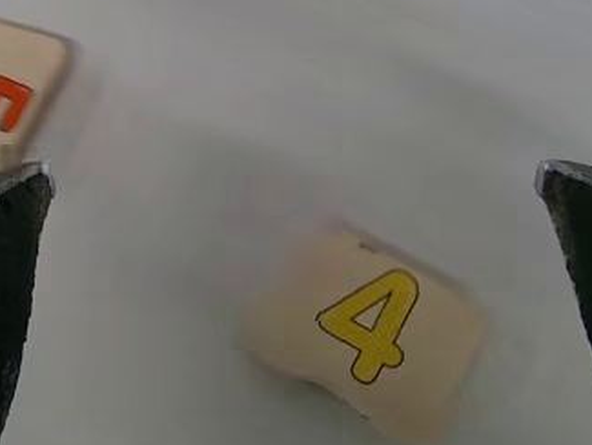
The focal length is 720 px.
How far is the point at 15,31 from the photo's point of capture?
0.509ft

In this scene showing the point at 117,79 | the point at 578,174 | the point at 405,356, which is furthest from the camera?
the point at 117,79

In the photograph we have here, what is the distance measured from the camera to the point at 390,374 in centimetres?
12.8

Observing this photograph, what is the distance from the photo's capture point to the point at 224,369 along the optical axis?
12.7cm

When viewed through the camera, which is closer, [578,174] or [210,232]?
[578,174]

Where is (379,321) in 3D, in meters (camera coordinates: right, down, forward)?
(0.015, 0.017, 0.132)

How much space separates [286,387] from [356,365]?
0.013 m

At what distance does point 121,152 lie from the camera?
0.472 feet

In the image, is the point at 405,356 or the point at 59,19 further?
the point at 59,19

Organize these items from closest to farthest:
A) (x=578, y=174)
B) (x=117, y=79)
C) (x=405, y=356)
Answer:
(x=578, y=174) → (x=405, y=356) → (x=117, y=79)

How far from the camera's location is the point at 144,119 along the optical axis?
5.80 inches

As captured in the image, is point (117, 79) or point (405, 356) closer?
point (405, 356)

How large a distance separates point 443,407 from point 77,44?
107 millimetres

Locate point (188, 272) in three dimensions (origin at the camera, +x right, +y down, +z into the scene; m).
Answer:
(-0.021, 0.009, 0.134)

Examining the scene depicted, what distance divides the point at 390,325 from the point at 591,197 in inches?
1.90

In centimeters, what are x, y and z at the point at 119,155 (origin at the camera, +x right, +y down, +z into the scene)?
(-3.7, -1.4, 14.4)

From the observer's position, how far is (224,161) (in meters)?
0.144

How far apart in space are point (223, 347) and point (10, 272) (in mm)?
53

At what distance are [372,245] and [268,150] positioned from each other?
0.029 m

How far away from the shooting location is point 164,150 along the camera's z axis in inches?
5.68

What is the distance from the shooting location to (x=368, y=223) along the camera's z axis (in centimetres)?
13.9

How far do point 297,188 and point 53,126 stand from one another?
5.4 centimetres

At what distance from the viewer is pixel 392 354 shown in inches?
5.08
